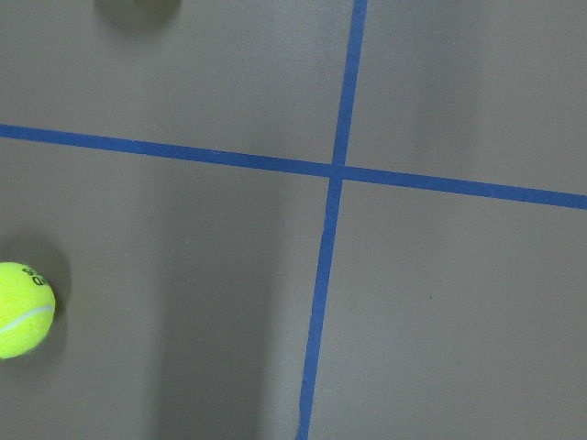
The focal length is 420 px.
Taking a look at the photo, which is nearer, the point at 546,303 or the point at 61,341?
the point at 546,303

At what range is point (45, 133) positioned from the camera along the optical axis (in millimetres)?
332

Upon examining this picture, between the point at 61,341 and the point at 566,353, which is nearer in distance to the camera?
the point at 566,353

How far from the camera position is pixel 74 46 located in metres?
0.328

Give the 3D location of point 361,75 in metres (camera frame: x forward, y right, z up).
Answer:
(0.316, 0.051, 0.107)

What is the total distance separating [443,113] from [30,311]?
1.061 ft

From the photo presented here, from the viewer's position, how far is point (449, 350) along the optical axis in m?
0.318

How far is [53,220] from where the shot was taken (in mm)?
334

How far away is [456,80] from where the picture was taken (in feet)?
1.020

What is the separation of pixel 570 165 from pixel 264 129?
0.227 meters

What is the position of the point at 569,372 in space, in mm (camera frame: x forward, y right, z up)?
(314, 205, -115)

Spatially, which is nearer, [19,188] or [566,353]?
[566,353]

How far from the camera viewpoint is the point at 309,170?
0.320 m

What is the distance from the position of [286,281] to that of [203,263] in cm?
6.6

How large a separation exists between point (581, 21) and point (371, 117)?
0.165m

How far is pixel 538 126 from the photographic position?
1.012 feet

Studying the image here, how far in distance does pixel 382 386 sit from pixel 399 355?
2.7 cm

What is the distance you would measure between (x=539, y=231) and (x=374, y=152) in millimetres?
134

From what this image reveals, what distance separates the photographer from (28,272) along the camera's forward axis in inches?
11.91

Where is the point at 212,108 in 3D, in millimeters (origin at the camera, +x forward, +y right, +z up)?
(323, -62, 84)

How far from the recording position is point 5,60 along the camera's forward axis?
0.332 m
